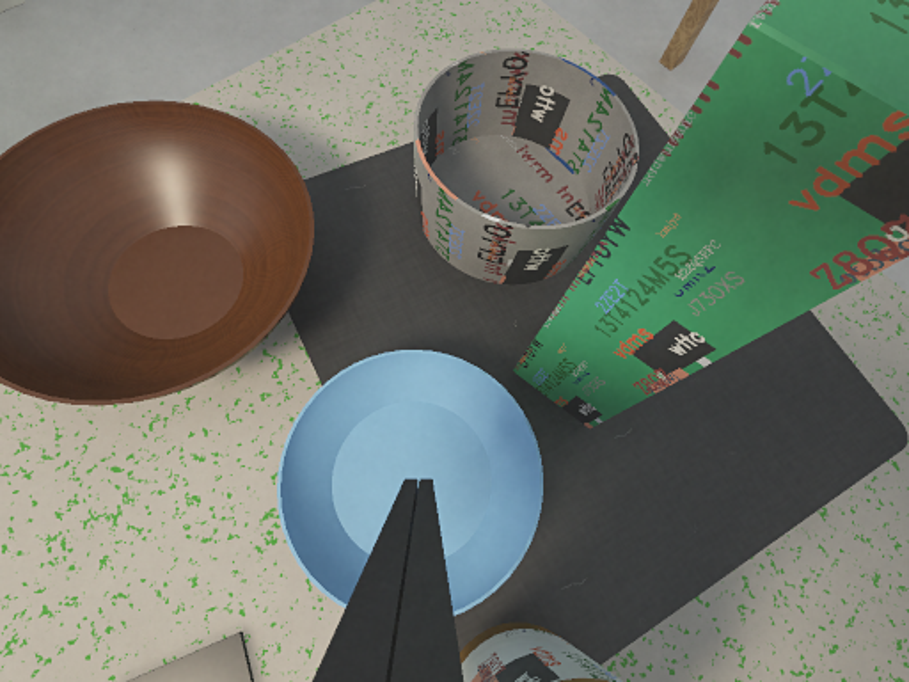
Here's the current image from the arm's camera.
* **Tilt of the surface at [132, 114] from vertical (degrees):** 22 degrees
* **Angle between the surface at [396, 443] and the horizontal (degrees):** 0 degrees
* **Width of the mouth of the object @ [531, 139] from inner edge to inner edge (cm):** 10.3 cm
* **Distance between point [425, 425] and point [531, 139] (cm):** 18.6 cm
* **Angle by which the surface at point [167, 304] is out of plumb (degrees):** 90 degrees
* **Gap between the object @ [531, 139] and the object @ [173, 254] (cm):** 5.1 cm
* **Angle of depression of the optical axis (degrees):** 69 degrees
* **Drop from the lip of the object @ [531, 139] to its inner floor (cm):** 5.4 cm
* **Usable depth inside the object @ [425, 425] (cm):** 2.1 cm
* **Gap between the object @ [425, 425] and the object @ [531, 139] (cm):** 5.5 cm
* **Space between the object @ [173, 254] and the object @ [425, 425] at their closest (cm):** 3.0 cm
